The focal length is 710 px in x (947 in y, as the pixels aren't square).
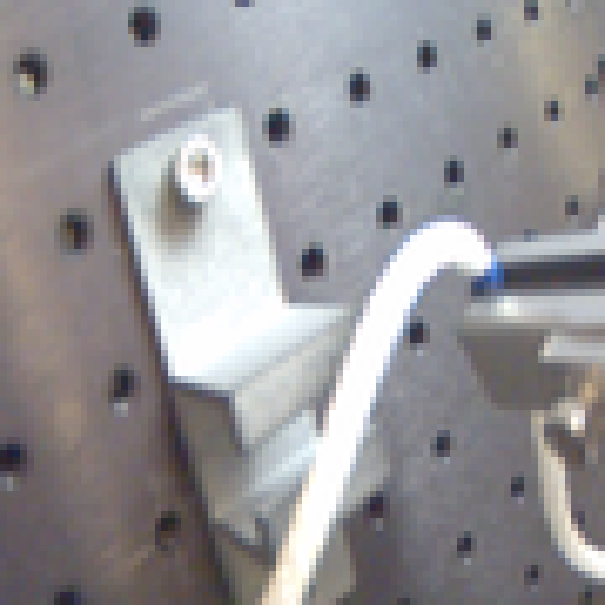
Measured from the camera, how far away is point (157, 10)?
137mm

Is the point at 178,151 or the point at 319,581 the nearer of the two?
the point at 178,151

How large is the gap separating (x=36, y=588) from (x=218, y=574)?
0.129 feet

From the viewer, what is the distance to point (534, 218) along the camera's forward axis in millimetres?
203

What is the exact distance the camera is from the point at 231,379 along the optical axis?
11.9 centimetres

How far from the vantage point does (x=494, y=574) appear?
7.66 inches

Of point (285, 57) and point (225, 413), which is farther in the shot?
point (285, 57)

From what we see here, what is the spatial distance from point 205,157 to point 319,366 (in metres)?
0.04

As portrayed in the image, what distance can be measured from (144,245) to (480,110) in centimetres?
10.2

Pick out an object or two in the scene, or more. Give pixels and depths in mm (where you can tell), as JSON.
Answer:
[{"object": "bracket", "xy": [225, 339], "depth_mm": 142}, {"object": "cable", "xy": [339, 473]}]

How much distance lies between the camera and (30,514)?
0.12m

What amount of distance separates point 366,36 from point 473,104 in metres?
0.04

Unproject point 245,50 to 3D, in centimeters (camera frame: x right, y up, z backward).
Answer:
(-1.2, 4.1, -14.8)

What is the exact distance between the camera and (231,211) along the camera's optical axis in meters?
0.14

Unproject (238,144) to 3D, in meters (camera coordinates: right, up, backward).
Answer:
(-0.013, 0.024, -0.144)

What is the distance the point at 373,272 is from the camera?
16.8cm

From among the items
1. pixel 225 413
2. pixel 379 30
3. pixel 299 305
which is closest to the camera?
pixel 225 413

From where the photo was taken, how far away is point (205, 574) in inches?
5.65
